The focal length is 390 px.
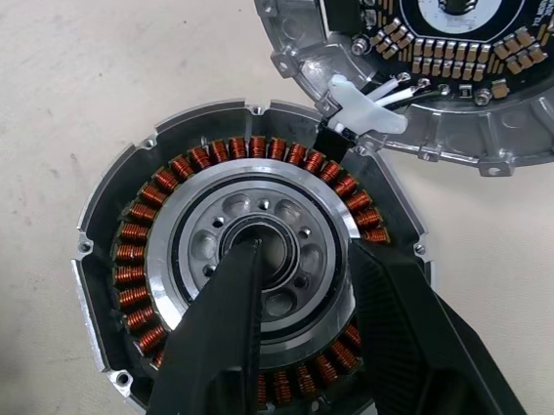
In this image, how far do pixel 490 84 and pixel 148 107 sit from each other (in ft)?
0.38

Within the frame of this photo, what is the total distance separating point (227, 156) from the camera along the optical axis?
12.0cm

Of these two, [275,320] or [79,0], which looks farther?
[79,0]

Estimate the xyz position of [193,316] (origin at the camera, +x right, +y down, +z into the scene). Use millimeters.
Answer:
(-15, 19, 67)

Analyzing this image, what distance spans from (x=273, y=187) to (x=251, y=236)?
16mm

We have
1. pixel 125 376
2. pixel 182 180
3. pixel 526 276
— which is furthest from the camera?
pixel 526 276

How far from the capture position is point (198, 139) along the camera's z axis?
11.9 centimetres

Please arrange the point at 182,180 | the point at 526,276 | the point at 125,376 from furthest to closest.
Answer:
the point at 526,276 → the point at 182,180 → the point at 125,376

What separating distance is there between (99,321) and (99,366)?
0.035 ft

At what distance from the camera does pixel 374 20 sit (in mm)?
93

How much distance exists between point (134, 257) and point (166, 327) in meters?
0.02

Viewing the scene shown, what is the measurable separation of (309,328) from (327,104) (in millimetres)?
63

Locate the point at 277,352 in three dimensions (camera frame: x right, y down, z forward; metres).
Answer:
(0.000, 0.037, 0.098)

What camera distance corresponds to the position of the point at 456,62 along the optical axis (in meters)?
0.09

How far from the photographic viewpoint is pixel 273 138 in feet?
0.41

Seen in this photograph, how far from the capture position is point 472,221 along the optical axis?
0.15 meters

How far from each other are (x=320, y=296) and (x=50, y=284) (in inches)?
3.34

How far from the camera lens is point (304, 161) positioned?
4.91 inches

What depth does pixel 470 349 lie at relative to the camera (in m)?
0.06

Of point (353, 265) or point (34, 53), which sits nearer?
point (353, 265)

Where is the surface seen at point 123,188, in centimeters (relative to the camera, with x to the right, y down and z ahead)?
(-4.3, -0.5, 10.8)

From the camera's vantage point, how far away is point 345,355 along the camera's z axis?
0.10m

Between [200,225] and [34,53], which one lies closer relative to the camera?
[200,225]
